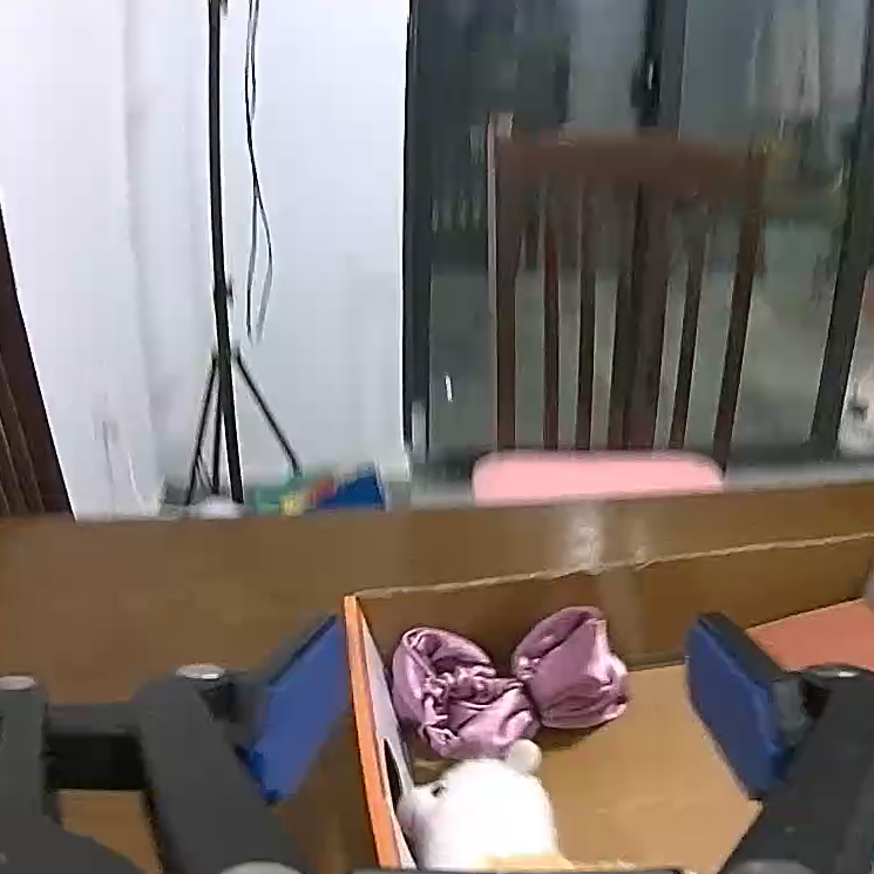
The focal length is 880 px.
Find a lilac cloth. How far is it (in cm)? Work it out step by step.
Pixel: (566, 662)
Endpoints: (526, 690), (611, 653)
Size in pixels = √((611 − 526)² + (690 − 653)²) = 93 px
Actual size ≈ 4.6 cm
Distance from the camera = focal length × actual size / size in pixels = 880 × 4.6 / 93 = 43.5 cm
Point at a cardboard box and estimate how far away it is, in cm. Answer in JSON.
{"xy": [643, 790], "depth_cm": 40.6}
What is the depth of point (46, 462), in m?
0.998
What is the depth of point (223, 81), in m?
1.596
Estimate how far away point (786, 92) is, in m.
2.037
